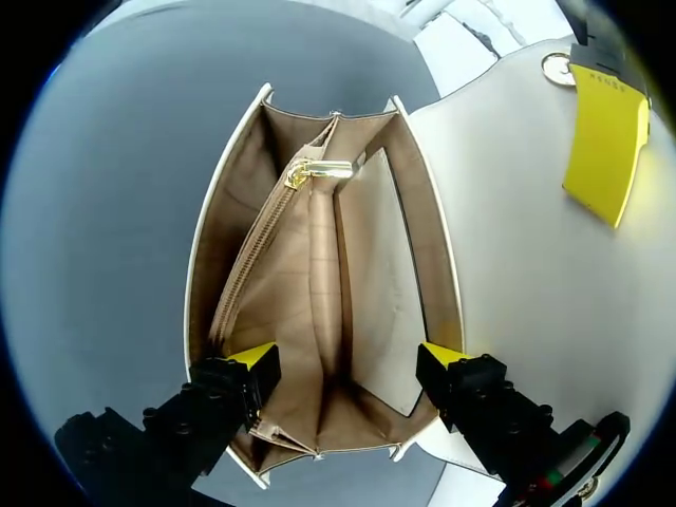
> Along the viewing direction, how far away is the spot at (285, 86)?
Looks like 0.191 metres.
> Of the spot at (317, 80) and the spot at (170, 199), is the latter farther from the camera? (Y/N)
N
> Work out how far the spot at (420, 99) is from the camera's viewpoint.
The depth is 0.302 metres.
> How far into the scene is the spot at (156, 247), counting from the camera?
It's roughly 0.131 metres from the lens.
